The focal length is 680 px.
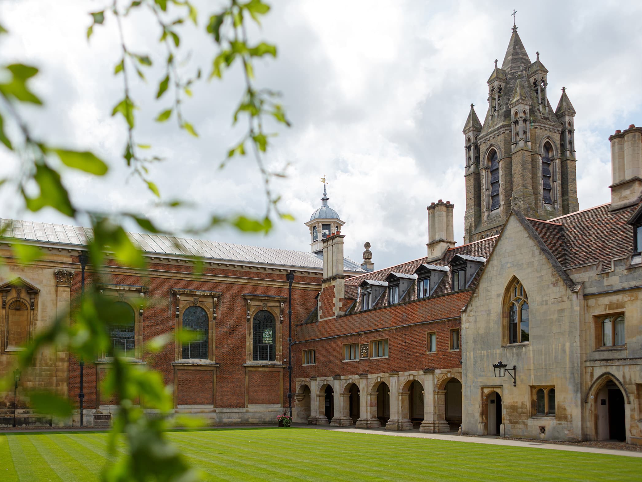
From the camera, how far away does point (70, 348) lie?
1.79 meters

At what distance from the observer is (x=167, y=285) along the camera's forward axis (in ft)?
119

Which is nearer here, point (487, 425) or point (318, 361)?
point (487, 425)

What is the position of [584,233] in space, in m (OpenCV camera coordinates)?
(8.96, -0.25, 23.33)

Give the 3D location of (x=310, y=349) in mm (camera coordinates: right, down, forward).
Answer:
(-557, 5986, 37590)

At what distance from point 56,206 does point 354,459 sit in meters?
15.2

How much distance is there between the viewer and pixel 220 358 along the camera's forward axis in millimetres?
36953

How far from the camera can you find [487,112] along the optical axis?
62.0 m

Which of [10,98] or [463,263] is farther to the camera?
[463,263]

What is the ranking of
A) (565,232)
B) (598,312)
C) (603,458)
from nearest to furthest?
(603,458), (598,312), (565,232)

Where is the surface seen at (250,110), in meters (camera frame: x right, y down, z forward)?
(-0.30, -0.56, 2.94)

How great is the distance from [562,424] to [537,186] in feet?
128

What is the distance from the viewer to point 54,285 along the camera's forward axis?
33493mm

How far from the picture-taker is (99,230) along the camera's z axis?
1670 mm

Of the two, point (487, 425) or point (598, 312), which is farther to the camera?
point (487, 425)

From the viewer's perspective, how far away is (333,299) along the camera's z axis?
118 feet

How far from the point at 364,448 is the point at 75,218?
58.9 feet

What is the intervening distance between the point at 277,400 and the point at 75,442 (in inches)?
702

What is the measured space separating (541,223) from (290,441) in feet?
37.8

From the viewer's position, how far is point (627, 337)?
19.2 metres

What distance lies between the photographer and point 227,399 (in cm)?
3677

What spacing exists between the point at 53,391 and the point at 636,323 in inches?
782

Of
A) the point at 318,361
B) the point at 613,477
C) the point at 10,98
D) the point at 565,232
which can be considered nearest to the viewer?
the point at 10,98
